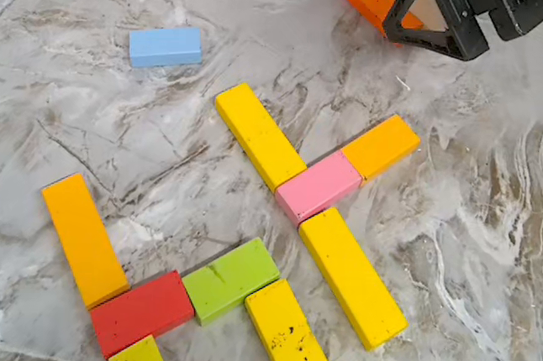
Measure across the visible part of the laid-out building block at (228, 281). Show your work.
Real size ≈ 5.8 cm
Edge pixels: (192, 302), (272, 258)
Size in pixels = √((272 - 192)² + (302 - 258)²) = 91 px
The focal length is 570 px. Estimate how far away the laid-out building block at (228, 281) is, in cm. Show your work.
Depth = focal length × real size / size in pixels = 570 × 5.8 / 91 = 36.3 cm
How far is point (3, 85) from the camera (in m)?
0.464
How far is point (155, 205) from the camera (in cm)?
41.5
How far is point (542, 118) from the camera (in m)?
0.480
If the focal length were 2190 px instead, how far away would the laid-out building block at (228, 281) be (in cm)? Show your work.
Depth = focal length × real size / size in pixels = 2190 × 5.8 / 91 = 139.6 cm
